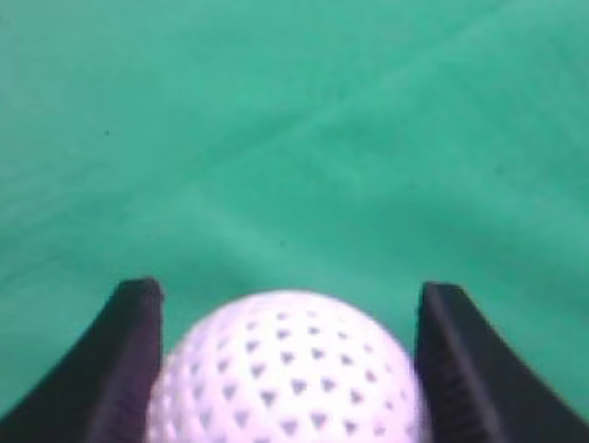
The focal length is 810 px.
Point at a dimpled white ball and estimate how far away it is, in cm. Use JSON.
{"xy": [287, 427], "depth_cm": 9.3}
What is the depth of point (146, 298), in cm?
10.8
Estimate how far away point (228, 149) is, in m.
0.226
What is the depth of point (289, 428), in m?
0.093
